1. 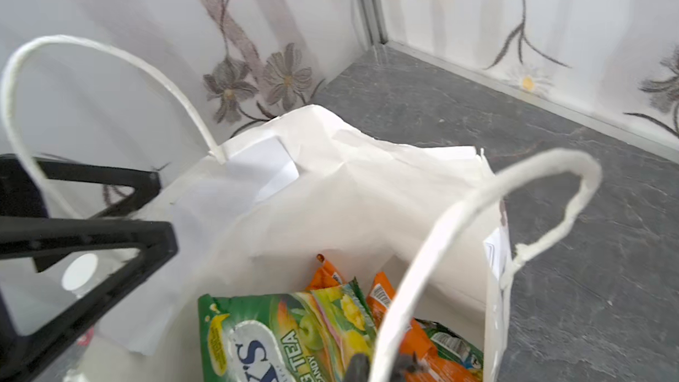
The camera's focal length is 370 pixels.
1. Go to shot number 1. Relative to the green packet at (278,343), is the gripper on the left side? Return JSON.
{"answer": false}
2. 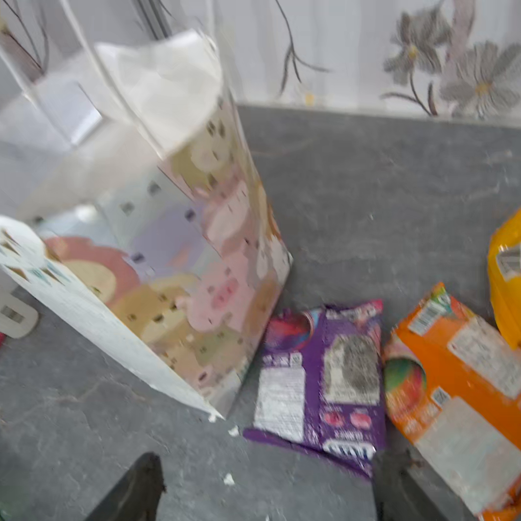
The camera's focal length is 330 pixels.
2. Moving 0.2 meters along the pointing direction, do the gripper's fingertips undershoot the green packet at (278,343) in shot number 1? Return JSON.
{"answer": false}
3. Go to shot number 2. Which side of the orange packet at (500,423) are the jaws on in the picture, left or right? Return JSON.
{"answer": "left"}
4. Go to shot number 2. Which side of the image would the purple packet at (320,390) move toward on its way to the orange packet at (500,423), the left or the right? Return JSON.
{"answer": "right"}
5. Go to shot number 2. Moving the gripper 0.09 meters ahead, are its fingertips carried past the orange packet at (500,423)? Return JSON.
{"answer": false}
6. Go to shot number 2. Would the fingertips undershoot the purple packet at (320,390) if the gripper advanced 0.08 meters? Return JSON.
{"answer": true}
